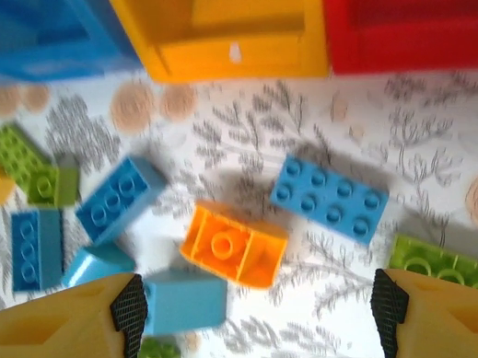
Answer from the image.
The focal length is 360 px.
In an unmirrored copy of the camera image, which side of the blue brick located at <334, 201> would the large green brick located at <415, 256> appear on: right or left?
right

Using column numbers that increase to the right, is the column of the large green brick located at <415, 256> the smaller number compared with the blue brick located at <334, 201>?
no

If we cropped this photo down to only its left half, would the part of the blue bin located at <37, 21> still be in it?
yes

